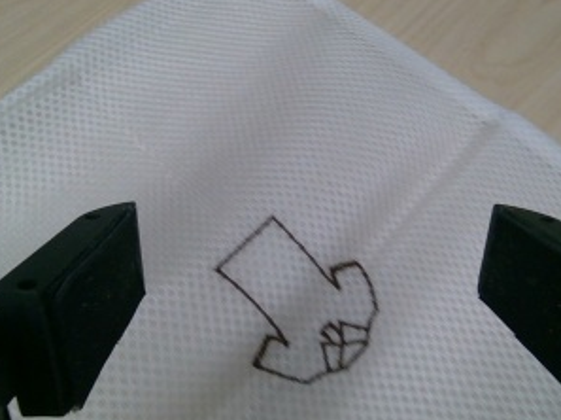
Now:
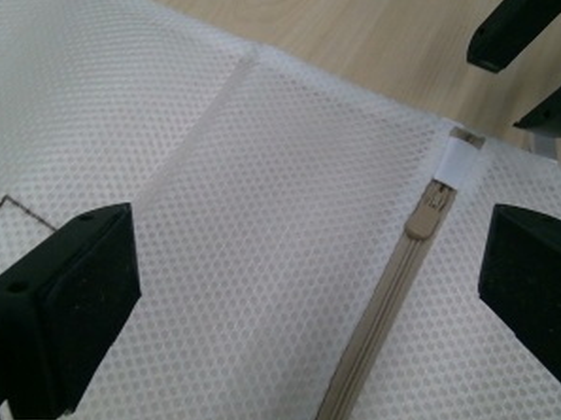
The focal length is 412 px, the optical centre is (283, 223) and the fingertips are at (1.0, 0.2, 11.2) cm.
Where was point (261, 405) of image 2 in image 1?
out of view
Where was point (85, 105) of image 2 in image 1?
[332, 136]
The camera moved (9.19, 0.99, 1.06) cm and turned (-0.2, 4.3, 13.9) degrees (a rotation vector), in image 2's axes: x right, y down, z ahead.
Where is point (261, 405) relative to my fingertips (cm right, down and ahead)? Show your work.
Match in image 1: out of view, so can't triangulate
Depth ~ 15.4 cm
Right of the camera = (x - centre x) * depth / focal length = (261 - 283) * 15.4 / 412 = -0.8 cm
Down from the camera = (y - centre y) * depth / focal length = (405 - 223) * 15.4 / 412 = 6.8 cm
Offset = (right, down, depth) - fingertips = (-0.8, 6.8, 15.4) - (1.0, 0.2, 11.2) = (-1.8, 6.6, 4.2) cm
Between the fingers? no
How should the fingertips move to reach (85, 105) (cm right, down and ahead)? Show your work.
Match in image 1: (332, 136)
Lens distortion: small
Corrected for the turn = (332, 136) rotated by (0.2, -4.3, -13.9) degrees = (279, 129)
Parallax in x = 279 - 85 = 194 px
Pixels from centre = 279 - 283 = -4 px
Depth = (focal length * move right - pixels from centre * move ahead) / parallax = (412 * 9.19 - (-4) * 1.06) / 194 = (3786.28 - (-4.24)) / 194 = 3790.52 / 194 = 19.5 cm
Right of the camera = (x - centre x) * depth / focal length = (85 - 283) * 19.5 / 412 = -9.4 cm
Down from the camera = (y - centre y) * depth / focal length = (105 - 223) * 19.5 / 412 = -5.6 cm
Offset = (right, down, depth) - fingertips = (-9.4, -5.6, 19.5) - (1.0, 0.2, 11.2) = (-10.4, -5.8, 8.3) cm
Between the fingers? no
